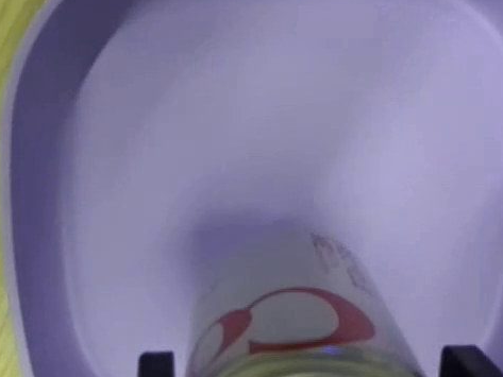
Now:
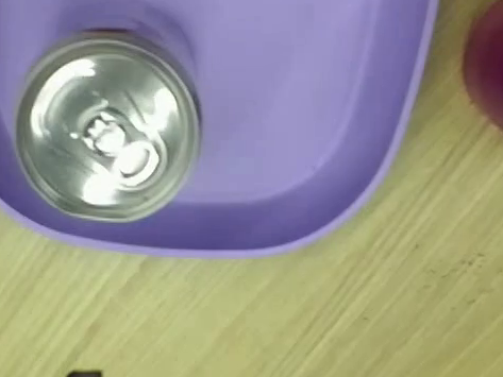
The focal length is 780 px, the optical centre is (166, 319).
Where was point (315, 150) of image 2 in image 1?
hidden
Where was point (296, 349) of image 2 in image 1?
out of view
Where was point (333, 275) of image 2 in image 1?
out of view
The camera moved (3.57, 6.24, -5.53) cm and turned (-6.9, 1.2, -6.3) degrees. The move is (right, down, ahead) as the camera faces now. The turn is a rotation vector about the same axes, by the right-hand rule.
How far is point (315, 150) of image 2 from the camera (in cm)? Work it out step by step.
Match in image 1: hidden, so can't triangulate
Depth by eye ≈ 33.8 cm
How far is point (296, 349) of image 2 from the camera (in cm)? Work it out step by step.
Match in image 1: out of view, so can't triangulate
Depth by eye ≈ 38.5 cm
